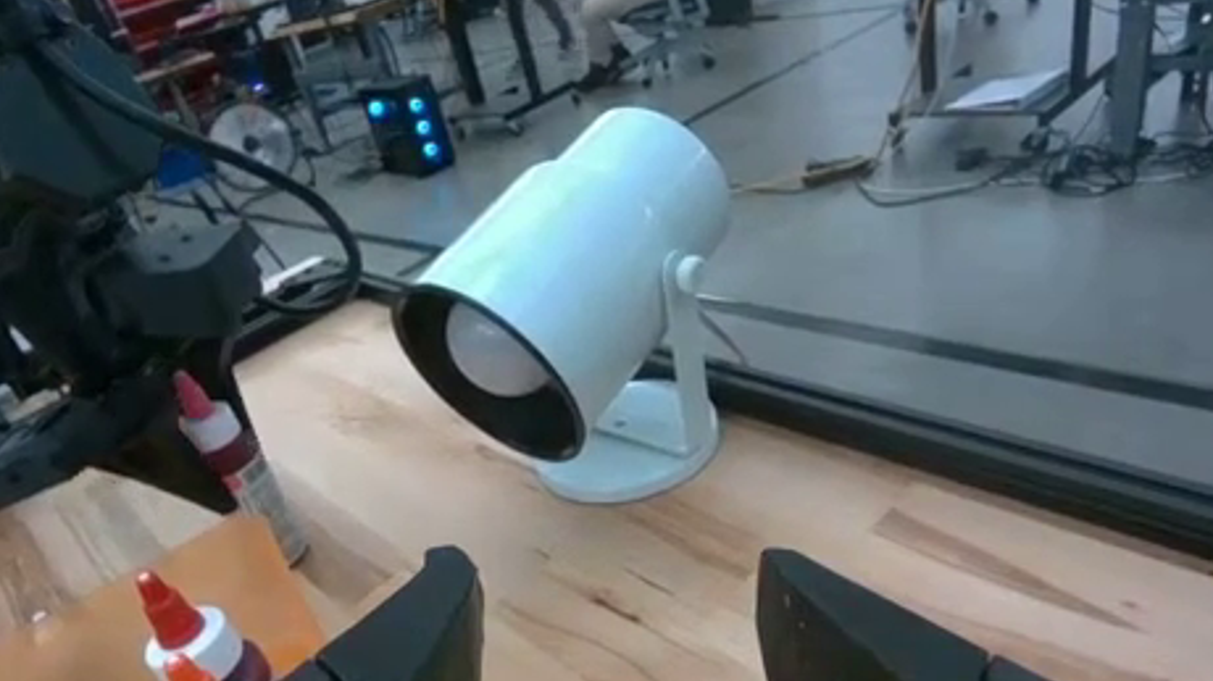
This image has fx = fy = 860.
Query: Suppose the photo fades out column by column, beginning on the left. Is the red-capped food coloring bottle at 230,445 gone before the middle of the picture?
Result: yes
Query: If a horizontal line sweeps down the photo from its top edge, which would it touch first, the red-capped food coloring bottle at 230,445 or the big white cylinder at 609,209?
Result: the big white cylinder
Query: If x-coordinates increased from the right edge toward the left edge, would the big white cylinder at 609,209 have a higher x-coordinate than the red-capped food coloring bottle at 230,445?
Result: no
